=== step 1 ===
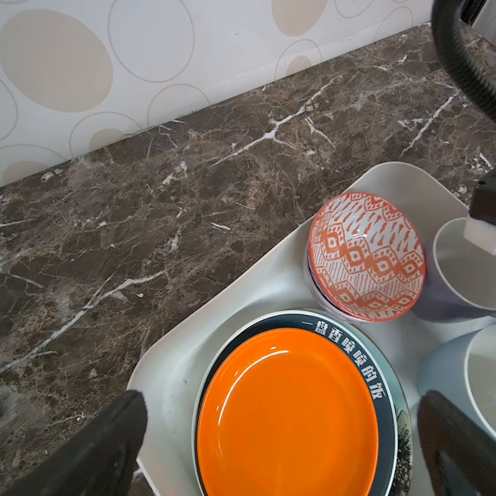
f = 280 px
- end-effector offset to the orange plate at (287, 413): 0.01m right; 0.14m down; 0.10m forward
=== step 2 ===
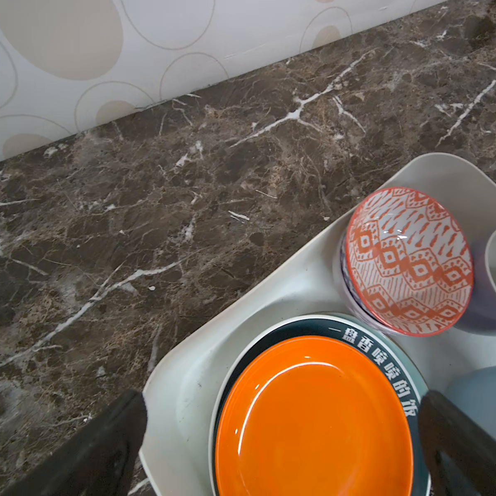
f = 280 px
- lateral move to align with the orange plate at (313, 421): 0.03m right
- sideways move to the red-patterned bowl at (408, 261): 0.13m right
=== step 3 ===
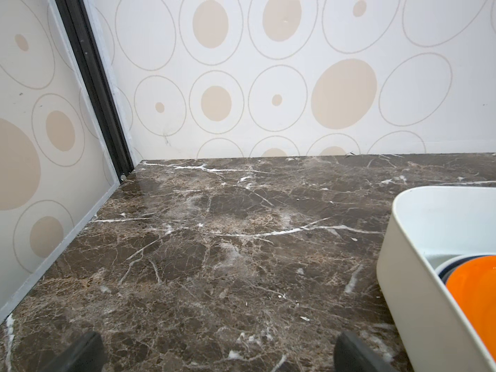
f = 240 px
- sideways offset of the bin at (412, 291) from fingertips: 0.13m right
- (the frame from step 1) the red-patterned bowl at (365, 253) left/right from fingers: 0.10m right
